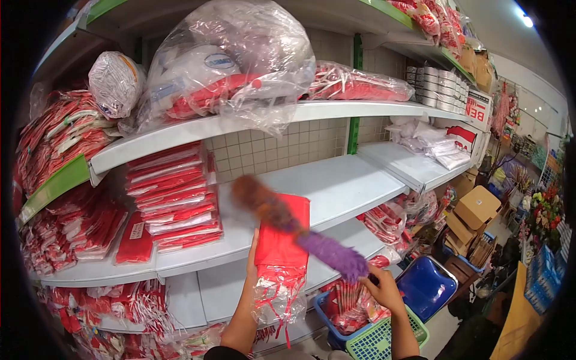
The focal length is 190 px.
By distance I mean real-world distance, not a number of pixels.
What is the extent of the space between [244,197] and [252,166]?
0.361 metres

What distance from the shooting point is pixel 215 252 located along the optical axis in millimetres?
392

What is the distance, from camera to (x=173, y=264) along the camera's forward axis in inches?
13.32

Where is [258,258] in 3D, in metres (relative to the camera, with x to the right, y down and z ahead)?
(-0.076, 0.157, 0.350)

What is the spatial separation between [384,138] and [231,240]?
1.049m

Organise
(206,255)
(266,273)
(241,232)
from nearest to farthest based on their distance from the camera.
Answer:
(266,273), (206,255), (241,232)

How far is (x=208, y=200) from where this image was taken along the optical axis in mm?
377

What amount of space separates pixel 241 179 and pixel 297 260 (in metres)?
0.207

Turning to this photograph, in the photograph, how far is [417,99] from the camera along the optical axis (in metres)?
0.821

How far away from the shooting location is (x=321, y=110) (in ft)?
1.053

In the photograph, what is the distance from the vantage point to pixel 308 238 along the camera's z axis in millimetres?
365

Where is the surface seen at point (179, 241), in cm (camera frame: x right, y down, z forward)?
(-28.5, 14.9, 37.2)

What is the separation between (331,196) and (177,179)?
1.435ft

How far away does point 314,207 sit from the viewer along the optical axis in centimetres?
52.4

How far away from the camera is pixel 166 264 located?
33.4 centimetres

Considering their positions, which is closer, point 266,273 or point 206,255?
point 266,273

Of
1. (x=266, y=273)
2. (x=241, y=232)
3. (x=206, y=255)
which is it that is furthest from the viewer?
(x=241, y=232)

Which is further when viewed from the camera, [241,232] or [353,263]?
[241,232]

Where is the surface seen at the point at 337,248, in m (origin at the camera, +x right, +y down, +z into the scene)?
(0.086, 0.139, 0.358)

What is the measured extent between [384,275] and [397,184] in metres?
0.436

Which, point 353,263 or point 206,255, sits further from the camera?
point 206,255

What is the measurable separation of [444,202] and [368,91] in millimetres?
1394

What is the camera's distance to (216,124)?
0.816 ft
